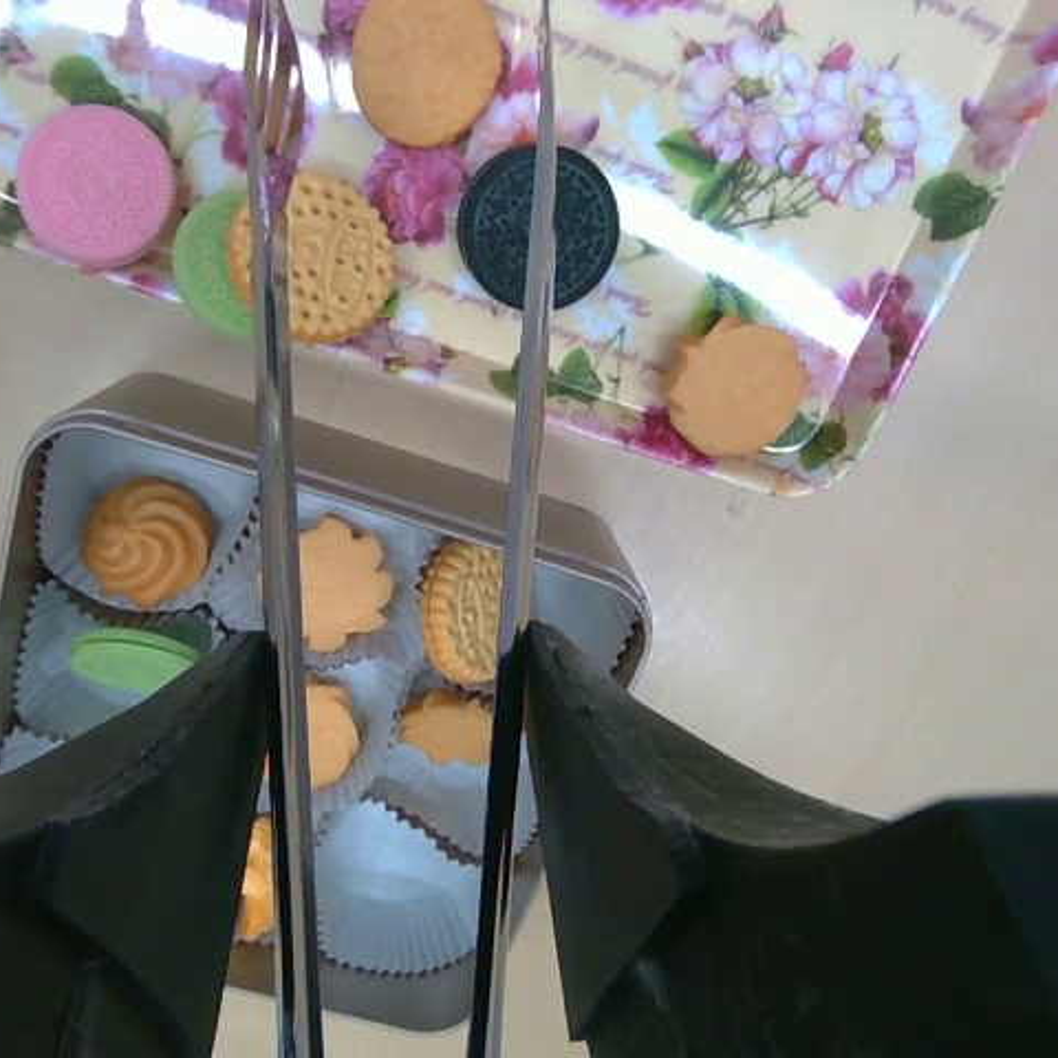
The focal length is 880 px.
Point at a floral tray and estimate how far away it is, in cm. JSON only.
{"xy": [807, 155], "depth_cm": 25.2}
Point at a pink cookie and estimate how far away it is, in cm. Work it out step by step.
Position in the image: (98, 188)
Endpoints: (95, 106), (95, 267)
Apparent span = 267 - 106 = 161 px
True span: about 4.5 cm
Distance = focal length * true span / apparent span = 880 * 4.5 / 161 = 24.6 cm
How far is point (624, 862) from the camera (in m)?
0.071
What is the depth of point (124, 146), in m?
0.244
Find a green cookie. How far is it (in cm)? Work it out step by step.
Position in the image: (199, 243)
Endpoints: (206, 200), (213, 328)
Apparent span = sqrt((213 - 206)^2 + (328 - 200)^2) = 128 px
True span: about 3.7 cm
Distance = focal length * true span / apparent span = 880 * 3.7 / 128 = 25.4 cm
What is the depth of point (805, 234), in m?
0.260
